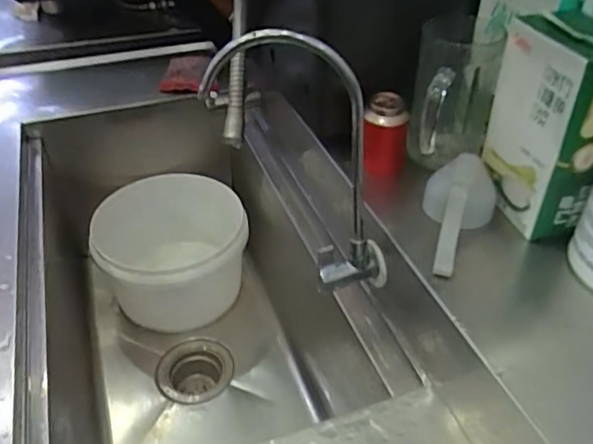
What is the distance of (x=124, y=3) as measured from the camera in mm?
1274

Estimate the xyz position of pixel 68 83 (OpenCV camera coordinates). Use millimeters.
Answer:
(-426, -259, 1061)

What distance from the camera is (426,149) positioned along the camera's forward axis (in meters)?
0.537

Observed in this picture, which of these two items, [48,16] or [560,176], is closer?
[560,176]

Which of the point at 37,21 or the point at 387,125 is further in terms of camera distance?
the point at 37,21

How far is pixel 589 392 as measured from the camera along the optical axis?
0.507m

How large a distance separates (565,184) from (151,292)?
2.063 feet

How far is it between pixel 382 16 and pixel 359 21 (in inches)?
1.40

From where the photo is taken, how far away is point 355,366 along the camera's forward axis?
77.7 cm

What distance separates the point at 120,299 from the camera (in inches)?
36.61

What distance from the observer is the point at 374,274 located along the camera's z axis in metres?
0.542

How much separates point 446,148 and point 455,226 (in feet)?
0.381

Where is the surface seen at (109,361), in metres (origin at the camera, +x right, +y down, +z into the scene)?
(-0.300, 0.224, 0.913)

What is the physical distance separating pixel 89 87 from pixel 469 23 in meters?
0.756

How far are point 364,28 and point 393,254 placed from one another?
1.023 feet

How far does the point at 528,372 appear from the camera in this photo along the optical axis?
0.527 meters

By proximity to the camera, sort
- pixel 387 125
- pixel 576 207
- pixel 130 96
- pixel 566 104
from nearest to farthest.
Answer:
1. pixel 566 104
2. pixel 576 207
3. pixel 387 125
4. pixel 130 96

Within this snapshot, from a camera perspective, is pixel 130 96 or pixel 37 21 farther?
pixel 37 21

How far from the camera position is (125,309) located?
0.924 meters

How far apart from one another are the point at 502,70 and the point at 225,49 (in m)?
0.238

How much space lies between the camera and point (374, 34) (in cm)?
71.2

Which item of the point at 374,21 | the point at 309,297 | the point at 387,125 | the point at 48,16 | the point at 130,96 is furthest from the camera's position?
the point at 48,16

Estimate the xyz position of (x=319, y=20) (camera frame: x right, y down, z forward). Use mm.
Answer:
(25, -220, 619)
